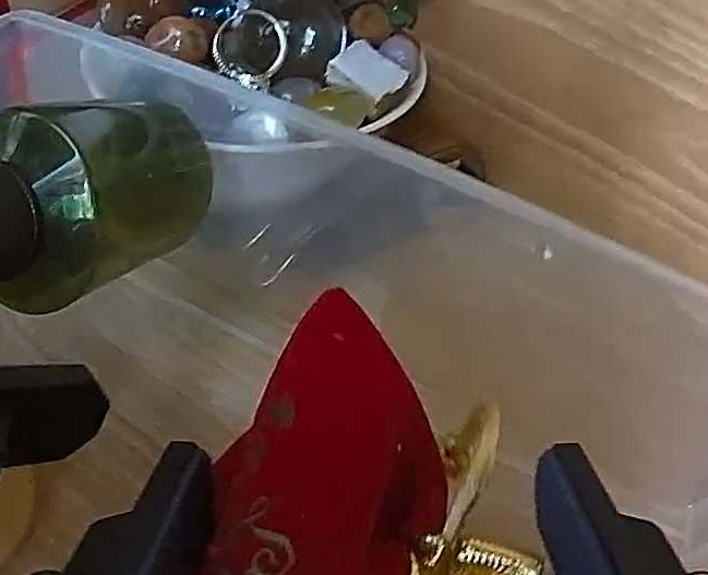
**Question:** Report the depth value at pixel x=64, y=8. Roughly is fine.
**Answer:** 19 cm

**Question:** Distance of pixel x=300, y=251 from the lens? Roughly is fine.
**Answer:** 19 cm

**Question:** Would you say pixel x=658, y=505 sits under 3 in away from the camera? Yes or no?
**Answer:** no

